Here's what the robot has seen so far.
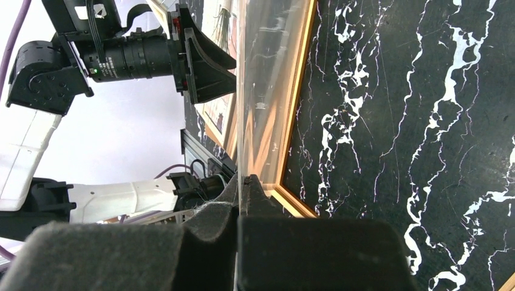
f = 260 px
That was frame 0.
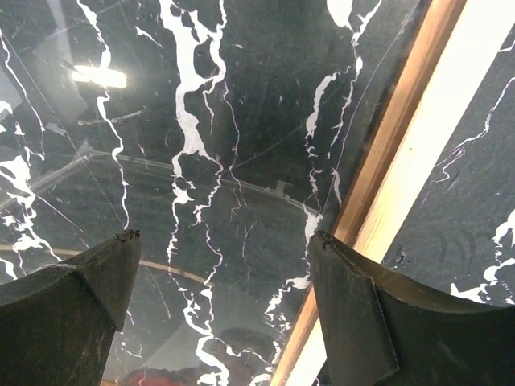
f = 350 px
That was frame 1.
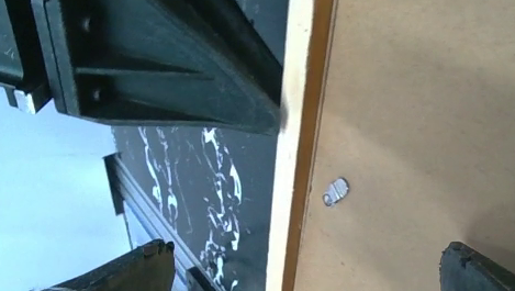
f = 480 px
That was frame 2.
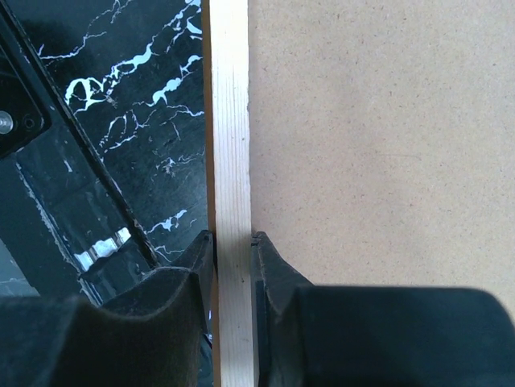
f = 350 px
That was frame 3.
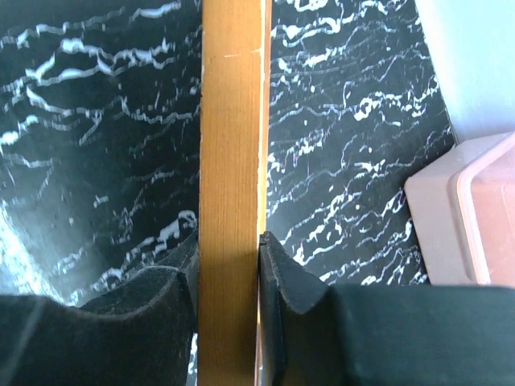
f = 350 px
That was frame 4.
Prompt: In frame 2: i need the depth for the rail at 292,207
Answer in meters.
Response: 0.227

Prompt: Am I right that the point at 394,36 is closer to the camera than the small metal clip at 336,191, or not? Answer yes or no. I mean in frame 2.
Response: yes

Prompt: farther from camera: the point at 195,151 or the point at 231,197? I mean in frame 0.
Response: point at 195,151

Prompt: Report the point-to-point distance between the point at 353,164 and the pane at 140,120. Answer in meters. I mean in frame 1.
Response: 0.094

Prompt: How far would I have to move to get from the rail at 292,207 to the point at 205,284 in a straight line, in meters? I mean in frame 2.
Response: 0.252

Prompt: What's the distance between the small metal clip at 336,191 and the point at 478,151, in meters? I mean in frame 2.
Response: 0.076

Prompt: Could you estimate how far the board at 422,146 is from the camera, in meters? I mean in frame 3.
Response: 0.185

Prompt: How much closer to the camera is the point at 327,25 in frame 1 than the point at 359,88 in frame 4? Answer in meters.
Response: 0.403

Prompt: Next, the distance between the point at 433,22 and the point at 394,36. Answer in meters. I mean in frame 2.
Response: 0.016

